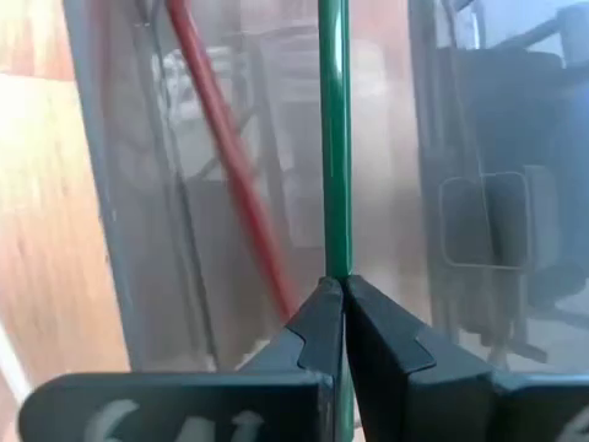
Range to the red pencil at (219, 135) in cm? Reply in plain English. Estimated at 14.8 cm.
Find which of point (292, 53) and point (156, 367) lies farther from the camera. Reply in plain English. Point (292, 53) is the farther one.
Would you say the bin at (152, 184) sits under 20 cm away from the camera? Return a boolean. true
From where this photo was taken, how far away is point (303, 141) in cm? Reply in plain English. Around 16.7 cm.
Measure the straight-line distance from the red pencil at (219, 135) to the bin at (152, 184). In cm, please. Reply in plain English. About 3.1 cm.
